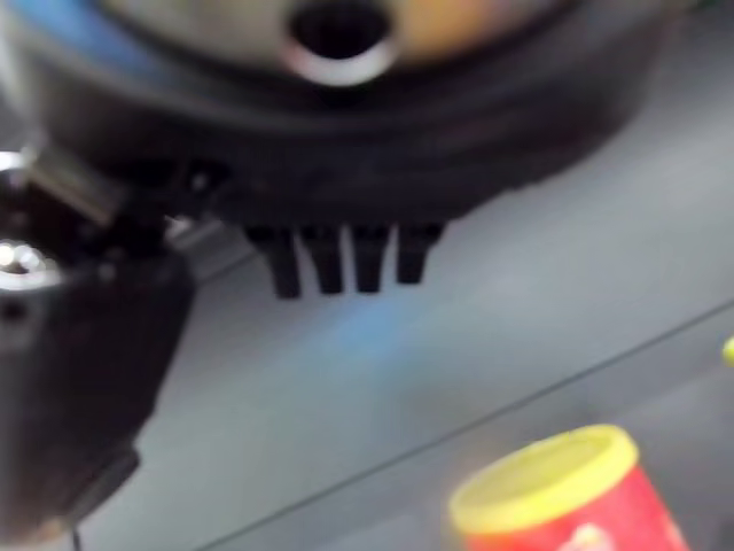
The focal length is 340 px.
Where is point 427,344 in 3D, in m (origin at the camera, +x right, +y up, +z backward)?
(0.064, -0.059, -0.357)

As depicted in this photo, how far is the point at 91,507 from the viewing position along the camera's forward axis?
3.58 inches

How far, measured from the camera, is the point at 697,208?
0.322 metres

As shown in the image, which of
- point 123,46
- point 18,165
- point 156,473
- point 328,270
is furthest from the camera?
point 156,473

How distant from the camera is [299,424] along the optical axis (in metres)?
0.370

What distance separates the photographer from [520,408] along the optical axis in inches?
12.47

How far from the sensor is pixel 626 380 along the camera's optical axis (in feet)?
0.982

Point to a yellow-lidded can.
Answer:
[562, 488]

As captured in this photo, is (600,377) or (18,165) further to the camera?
(600,377)

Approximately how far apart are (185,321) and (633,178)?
16.66 inches

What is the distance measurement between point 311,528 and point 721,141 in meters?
0.552

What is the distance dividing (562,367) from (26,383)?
35.4cm

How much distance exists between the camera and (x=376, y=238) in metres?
0.105

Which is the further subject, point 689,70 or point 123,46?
point 689,70

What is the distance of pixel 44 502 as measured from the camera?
0.076 m

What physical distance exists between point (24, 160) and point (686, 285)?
42.5 cm

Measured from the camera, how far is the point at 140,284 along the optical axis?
2.76 inches

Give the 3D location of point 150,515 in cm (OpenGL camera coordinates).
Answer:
(-23.8, -25.3, -38.4)
